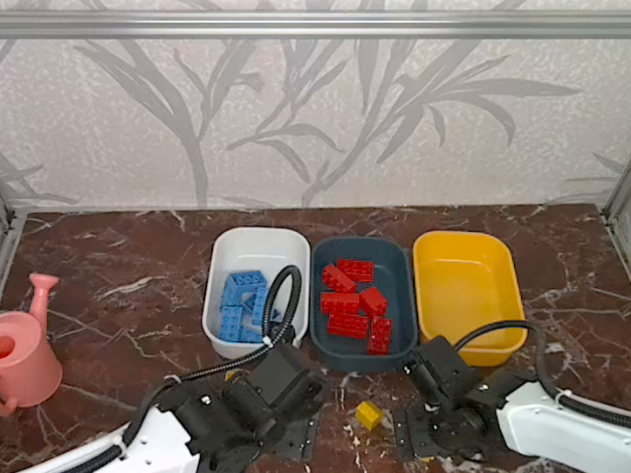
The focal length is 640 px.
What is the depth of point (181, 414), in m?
0.56
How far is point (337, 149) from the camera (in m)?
1.17
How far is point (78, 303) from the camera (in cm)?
110.2
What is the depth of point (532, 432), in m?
0.60
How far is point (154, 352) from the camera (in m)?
1.04
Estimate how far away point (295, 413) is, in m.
0.63
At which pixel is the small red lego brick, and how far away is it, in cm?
(373, 301), 106.1 cm
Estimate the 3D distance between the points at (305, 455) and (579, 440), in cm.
28.8
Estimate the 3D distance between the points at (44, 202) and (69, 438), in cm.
51.7
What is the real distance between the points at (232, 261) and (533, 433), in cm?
63.2
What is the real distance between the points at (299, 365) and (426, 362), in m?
0.20
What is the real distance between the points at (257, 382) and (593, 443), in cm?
29.9
